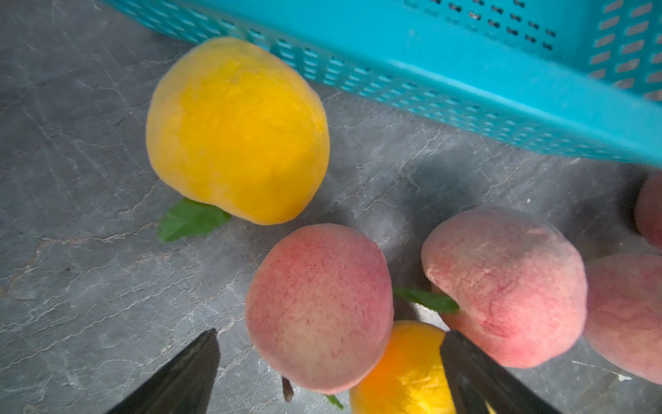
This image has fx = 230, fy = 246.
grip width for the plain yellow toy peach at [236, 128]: 7.2 cm.
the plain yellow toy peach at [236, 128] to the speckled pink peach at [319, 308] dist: 6.8 cm.
